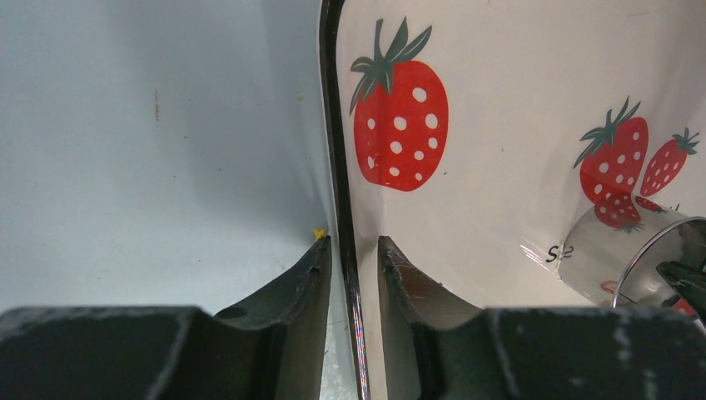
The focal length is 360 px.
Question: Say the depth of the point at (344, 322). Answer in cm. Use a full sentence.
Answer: From the viewpoint of this photo, the point at (344, 322) is 17.3 centimeters away.

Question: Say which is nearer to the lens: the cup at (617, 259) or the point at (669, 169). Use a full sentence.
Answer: Depth-wise, of the cup at (617, 259) and the point at (669, 169), the nearer is the cup at (617, 259).

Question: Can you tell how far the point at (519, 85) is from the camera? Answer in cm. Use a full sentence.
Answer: Looking through the camera, the point at (519, 85) is about 14.9 centimeters away.

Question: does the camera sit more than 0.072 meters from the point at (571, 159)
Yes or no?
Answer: Yes

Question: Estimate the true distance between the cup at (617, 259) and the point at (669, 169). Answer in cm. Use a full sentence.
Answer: The distance from the cup at (617, 259) to the point at (669, 169) is 8.0 centimeters.

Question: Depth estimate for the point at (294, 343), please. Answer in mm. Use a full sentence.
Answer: Along the camera's viewing axis, the point at (294, 343) is 66 millimeters out.

